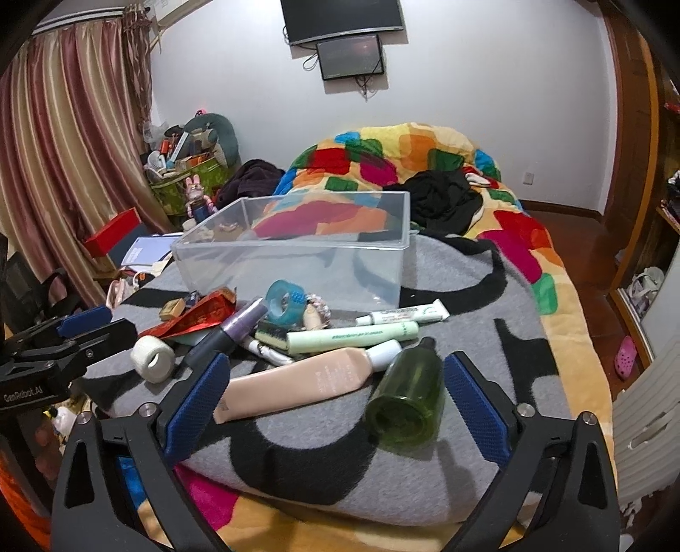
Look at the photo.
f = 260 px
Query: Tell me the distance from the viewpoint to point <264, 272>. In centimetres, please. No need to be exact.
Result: 25 cm
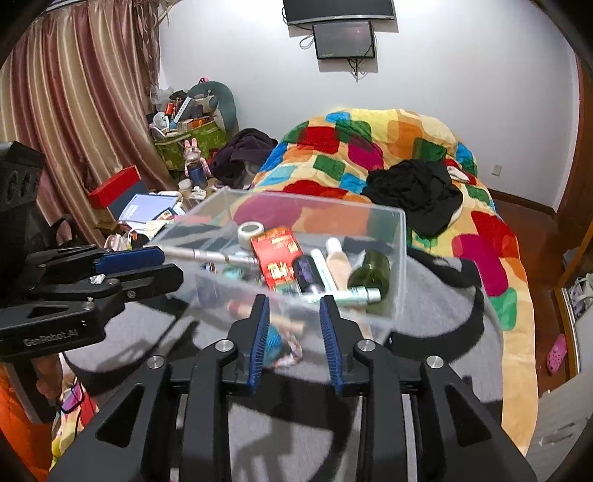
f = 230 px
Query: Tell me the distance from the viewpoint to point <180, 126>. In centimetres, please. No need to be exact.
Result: 148 cm
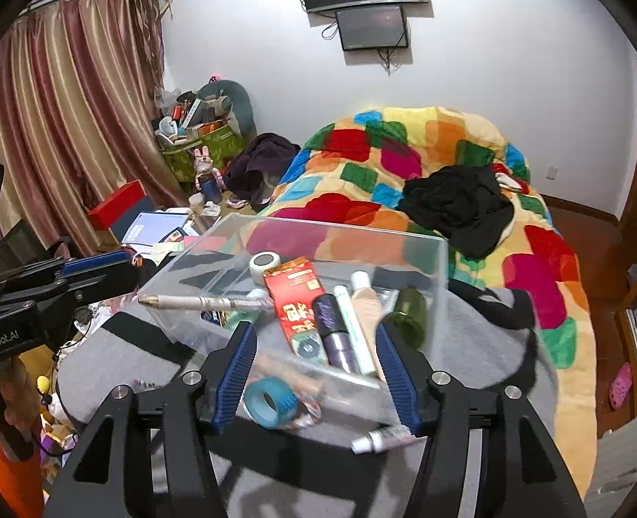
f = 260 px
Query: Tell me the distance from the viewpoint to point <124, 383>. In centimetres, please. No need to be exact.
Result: 20 cm
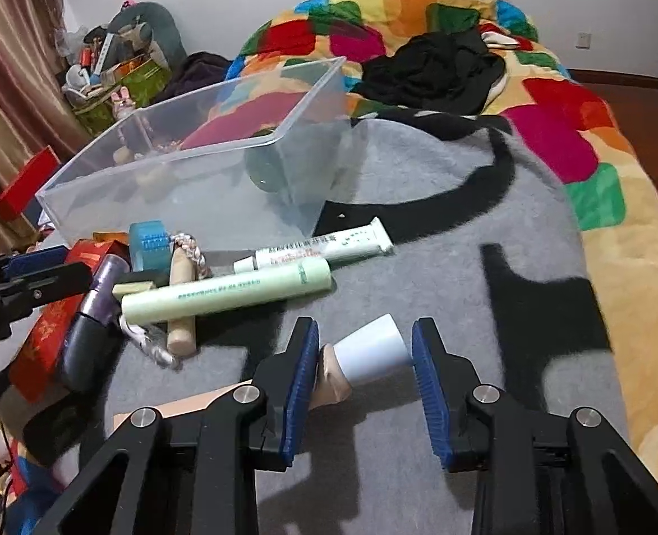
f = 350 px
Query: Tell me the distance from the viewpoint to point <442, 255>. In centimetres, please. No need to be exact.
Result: 17 cm
